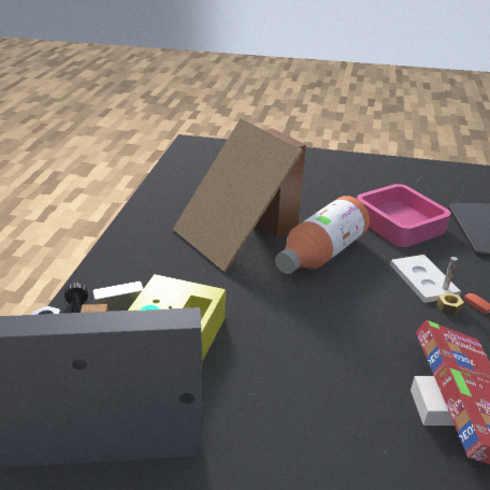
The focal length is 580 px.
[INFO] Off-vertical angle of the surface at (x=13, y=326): 90 degrees
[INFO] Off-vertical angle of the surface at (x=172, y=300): 90 degrees
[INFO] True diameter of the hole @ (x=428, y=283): 1.8cm
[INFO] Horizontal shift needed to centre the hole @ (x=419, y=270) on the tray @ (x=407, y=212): 13.8cm
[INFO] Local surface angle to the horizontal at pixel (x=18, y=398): 90 degrees
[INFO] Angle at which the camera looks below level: 33 degrees
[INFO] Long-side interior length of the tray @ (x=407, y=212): 9.9cm
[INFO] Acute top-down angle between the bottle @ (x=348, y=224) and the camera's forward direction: 38 degrees
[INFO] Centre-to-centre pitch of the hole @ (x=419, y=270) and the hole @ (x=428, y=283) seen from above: 2.9cm
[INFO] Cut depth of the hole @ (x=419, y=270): 0.4cm
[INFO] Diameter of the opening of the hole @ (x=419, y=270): 2.0cm
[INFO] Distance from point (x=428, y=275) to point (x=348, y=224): 12.4cm
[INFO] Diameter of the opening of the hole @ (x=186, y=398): 1.4cm
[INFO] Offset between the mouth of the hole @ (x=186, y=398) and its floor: 1.0cm
